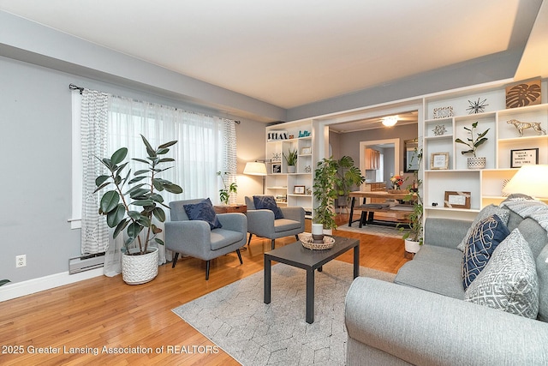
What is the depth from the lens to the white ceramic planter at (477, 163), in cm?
302.3
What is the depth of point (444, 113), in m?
3.309
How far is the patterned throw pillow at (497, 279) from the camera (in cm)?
88.0
